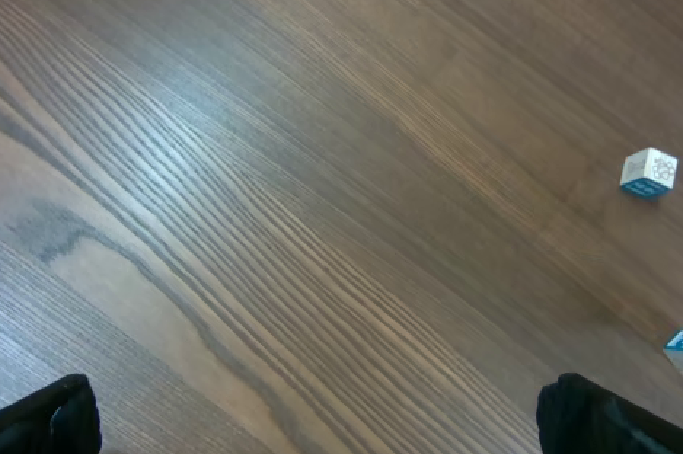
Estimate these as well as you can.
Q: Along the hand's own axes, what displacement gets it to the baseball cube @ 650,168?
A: 0.287m right; 0.059m down; 0.329m forward
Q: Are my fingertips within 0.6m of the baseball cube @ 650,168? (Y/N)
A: Y
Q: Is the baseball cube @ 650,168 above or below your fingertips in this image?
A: above
